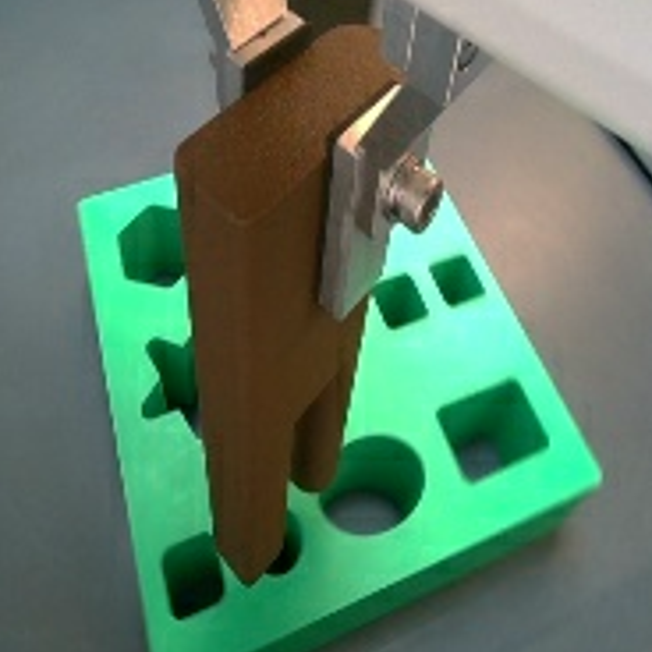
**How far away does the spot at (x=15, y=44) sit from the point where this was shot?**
~47.9 centimeters

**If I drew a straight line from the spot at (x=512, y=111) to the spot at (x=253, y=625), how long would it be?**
~40.0 centimeters

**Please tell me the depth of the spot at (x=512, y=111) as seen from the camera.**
~49.8 centimeters

